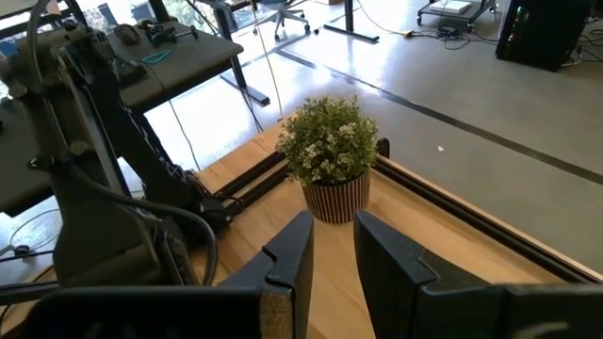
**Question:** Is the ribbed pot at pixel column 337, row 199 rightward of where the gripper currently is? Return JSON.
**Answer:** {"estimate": true}

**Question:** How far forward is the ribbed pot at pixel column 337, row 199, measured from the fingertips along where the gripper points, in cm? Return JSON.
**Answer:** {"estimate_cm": 39.0}

